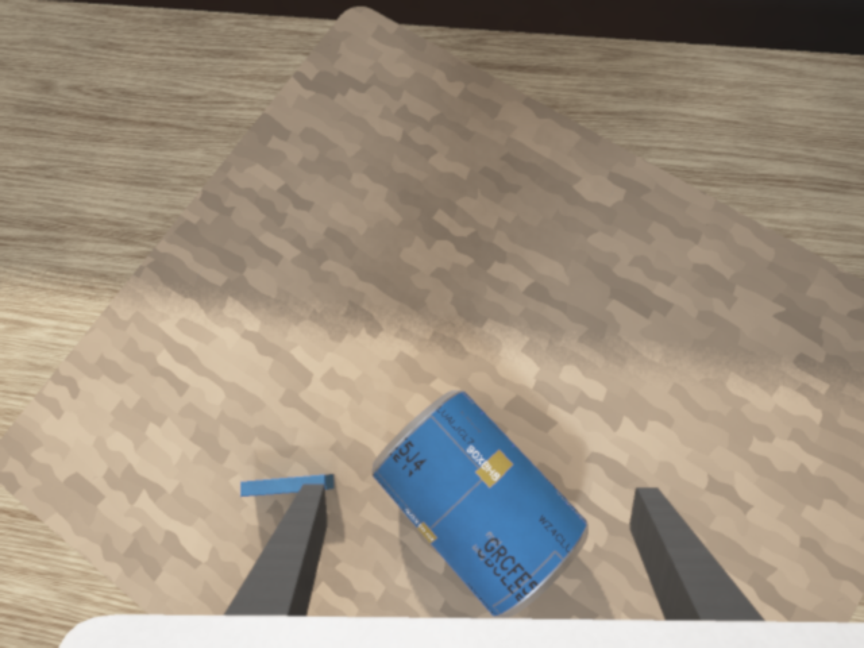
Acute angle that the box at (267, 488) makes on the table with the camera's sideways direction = 5°
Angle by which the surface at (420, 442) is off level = 2°
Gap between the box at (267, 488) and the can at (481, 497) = 3.4 cm
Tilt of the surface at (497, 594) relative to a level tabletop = 43°
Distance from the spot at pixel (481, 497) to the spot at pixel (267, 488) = 14.1 cm
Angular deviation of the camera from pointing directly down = 14°
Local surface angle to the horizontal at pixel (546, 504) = 45°
